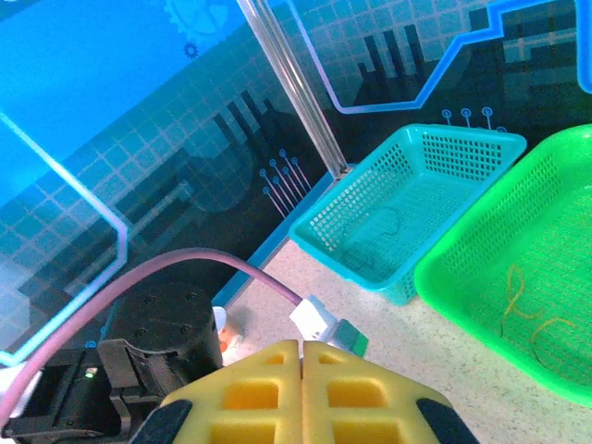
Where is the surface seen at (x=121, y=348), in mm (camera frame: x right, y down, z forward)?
(-104, 73, 213)

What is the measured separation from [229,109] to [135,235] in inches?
12.75

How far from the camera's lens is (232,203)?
2.679 feet

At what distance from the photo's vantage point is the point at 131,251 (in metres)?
0.697

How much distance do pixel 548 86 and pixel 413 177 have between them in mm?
290

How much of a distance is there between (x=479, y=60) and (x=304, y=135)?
44.0 cm

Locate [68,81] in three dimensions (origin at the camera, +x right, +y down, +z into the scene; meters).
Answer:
(-0.373, -0.235, 0.585)

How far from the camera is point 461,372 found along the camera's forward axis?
0.458 m

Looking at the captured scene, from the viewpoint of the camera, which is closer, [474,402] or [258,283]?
[474,402]

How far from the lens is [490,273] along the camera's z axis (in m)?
0.525

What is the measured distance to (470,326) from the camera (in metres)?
0.392

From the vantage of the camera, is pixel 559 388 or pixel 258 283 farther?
pixel 258 283

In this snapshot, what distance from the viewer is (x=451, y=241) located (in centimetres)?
49.5

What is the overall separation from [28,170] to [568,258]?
81.6 centimetres

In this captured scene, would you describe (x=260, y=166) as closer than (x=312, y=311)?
No

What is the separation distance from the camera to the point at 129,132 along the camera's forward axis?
0.656m

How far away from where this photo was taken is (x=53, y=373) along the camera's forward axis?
0.265 m
